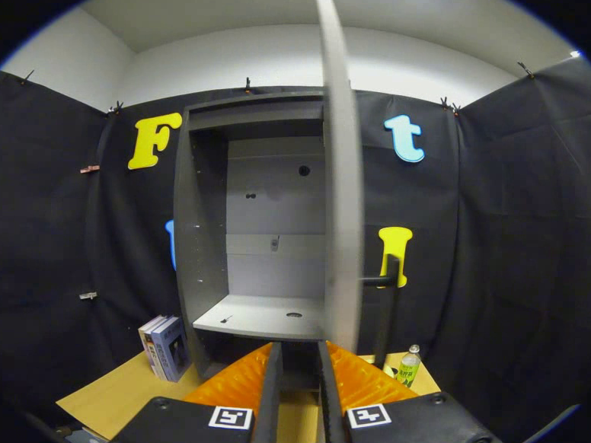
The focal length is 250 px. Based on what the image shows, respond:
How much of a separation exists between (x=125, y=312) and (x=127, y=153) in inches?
34.62

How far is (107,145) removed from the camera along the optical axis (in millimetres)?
956

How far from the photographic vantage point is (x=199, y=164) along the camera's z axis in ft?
2.018

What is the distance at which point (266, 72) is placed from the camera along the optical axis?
0.979m

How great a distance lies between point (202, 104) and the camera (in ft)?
1.738

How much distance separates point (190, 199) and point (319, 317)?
1.549 feet

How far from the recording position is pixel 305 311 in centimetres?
64.4

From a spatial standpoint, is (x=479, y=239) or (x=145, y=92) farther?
(x=145, y=92)

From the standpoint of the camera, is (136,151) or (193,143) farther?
(136,151)

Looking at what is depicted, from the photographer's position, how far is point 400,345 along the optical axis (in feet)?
3.215

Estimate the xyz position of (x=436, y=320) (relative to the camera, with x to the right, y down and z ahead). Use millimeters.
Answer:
(675, 532, 962)

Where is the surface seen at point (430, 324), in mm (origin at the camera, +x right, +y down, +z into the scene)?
(645, 553, 966)

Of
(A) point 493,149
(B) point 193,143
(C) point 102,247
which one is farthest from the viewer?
(C) point 102,247

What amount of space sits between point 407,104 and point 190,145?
966 millimetres

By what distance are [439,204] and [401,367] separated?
77.0 centimetres

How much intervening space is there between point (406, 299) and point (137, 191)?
4.353ft

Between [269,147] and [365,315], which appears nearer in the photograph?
[269,147]

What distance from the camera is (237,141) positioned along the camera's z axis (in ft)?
2.644

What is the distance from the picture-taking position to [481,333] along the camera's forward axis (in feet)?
2.313

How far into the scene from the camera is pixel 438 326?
3.154ft

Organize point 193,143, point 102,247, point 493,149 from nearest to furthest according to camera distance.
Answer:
point 193,143 < point 493,149 < point 102,247

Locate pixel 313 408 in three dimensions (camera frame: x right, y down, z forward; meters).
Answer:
(0.047, 0.597, 0.508)

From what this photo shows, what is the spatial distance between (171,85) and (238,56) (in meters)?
0.379
